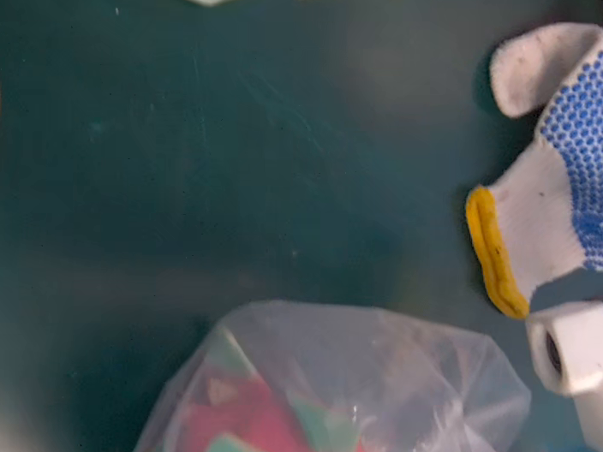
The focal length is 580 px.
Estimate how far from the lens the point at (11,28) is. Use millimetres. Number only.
169
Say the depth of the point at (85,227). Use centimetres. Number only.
18.5
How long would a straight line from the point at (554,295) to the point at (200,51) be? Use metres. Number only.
0.239
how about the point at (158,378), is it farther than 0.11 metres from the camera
Yes
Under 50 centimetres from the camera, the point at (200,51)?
Yes
